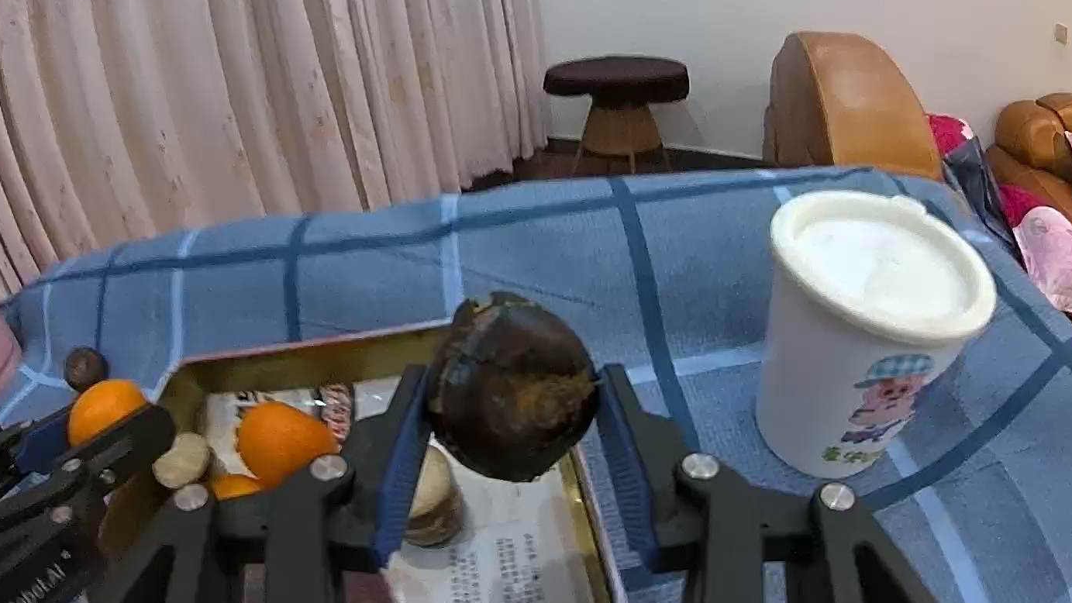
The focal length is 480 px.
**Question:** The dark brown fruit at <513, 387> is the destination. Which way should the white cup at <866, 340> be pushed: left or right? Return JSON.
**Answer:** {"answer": "left"}

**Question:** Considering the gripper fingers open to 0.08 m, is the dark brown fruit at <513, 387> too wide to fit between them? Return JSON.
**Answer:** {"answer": false}

